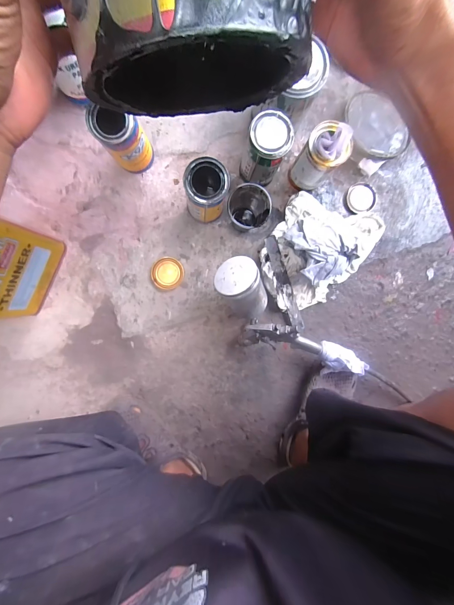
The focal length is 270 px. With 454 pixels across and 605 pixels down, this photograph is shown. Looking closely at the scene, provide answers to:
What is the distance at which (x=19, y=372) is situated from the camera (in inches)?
21.28

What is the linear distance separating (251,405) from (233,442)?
0.10 m

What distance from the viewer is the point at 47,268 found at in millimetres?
509

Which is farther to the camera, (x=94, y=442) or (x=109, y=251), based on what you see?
(x=109, y=251)

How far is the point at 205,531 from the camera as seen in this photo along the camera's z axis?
22.3cm

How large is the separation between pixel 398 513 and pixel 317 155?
1.582 feet

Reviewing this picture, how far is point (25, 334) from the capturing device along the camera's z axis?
54.2 centimetres

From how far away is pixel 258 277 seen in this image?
0.45 meters

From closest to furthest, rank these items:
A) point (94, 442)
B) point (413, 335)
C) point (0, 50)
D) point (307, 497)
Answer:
point (0, 50) → point (94, 442) → point (307, 497) → point (413, 335)

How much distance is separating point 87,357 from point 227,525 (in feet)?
1.48

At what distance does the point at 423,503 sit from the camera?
0.725ft

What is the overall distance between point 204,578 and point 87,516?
0.13m

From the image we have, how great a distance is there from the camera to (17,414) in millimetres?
547

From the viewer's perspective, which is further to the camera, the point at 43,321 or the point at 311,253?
the point at 43,321

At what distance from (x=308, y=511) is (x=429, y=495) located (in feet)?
0.53

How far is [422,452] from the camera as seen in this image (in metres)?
0.23

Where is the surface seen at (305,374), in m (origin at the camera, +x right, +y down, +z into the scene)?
(0.178, 0.162, 0.601)

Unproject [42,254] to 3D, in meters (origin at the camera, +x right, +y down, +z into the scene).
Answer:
(-0.330, -0.085, 0.478)

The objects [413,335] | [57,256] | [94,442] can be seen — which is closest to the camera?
[94,442]

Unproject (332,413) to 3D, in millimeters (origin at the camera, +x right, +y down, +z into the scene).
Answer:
(151, 159, 382)

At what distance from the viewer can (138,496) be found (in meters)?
0.30

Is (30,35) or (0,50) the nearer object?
(0,50)

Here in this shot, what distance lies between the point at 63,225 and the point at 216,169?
343 mm
